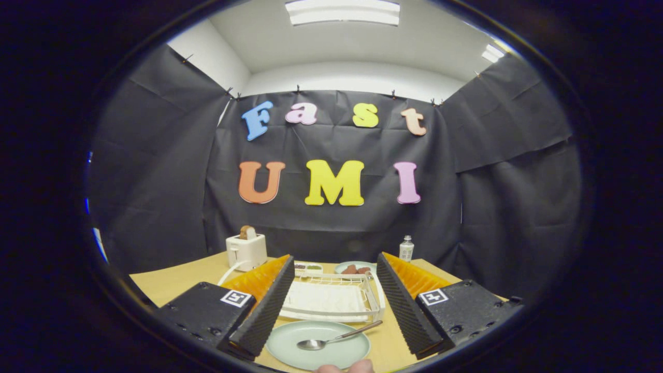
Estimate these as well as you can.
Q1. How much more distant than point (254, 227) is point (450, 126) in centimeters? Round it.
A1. 14 cm

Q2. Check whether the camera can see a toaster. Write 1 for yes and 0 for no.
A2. 1

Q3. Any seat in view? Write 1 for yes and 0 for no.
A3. 0

